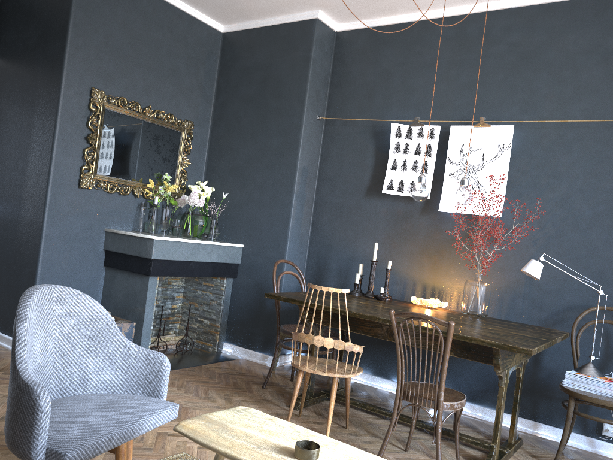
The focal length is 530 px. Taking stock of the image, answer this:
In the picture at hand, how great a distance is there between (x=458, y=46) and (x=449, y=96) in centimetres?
39

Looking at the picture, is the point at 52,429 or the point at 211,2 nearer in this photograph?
the point at 52,429

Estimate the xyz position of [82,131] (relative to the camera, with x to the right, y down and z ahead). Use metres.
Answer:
(-1.70, -0.81, 4.02)

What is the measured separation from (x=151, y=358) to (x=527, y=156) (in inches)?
114

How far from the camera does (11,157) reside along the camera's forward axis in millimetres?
4187

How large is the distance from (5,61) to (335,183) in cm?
291

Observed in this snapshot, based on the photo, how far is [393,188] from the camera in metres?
4.17

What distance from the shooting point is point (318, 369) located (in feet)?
9.78

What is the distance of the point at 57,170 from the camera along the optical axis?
3.90 metres

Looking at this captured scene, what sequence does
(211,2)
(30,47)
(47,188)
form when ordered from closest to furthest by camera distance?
1. (47,188)
2. (30,47)
3. (211,2)

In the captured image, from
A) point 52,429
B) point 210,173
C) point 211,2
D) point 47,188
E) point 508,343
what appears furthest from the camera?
point 210,173

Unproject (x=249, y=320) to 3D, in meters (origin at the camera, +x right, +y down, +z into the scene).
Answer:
(-0.50, 0.71, 4.64)

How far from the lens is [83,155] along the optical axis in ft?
13.3

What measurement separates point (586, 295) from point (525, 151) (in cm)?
105

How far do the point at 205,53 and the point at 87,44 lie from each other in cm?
122

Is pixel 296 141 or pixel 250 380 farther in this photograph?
pixel 296 141

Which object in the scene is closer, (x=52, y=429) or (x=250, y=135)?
(x=52, y=429)

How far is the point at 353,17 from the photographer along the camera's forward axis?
4.47m

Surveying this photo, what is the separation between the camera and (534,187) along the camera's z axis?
367cm

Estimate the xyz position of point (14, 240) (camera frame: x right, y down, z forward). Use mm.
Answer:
(-2243, 15, 4071)

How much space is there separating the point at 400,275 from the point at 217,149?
2117 millimetres

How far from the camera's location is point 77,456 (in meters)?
1.55

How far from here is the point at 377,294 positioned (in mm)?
4290
